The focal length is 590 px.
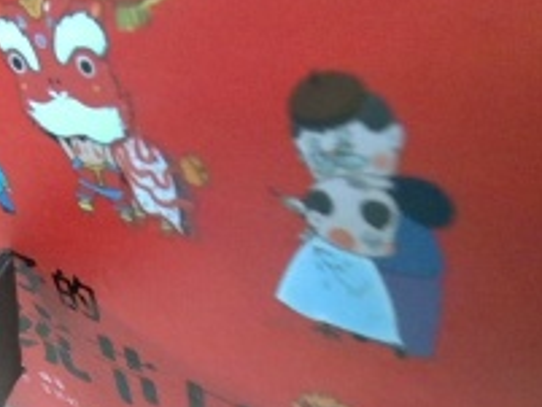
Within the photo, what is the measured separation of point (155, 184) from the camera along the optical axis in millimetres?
61

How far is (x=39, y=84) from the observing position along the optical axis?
0.059 metres

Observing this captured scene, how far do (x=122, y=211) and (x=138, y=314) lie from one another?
0.018m

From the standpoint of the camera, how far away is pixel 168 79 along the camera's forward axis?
0.173 ft

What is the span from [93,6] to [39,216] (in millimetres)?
28

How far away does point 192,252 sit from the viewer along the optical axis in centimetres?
6.5

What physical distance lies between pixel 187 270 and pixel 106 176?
0.047ft

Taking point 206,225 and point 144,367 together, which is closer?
point 206,225

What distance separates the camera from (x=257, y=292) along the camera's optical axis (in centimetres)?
6.5

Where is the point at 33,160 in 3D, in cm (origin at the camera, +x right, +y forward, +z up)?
(-2.8, 6.7, 0.5)

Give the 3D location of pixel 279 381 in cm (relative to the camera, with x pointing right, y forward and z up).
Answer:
(0.1, 7.2, -2.2)

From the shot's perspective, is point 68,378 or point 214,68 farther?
point 68,378

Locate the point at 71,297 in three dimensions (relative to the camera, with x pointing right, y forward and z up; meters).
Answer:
(-0.029, 0.082, -0.014)

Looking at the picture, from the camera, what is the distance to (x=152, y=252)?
0.224ft

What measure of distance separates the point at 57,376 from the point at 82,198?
5.1 centimetres

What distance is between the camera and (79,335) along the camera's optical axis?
0.288 feet

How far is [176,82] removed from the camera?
0.052 metres

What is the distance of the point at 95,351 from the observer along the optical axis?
3.48 inches
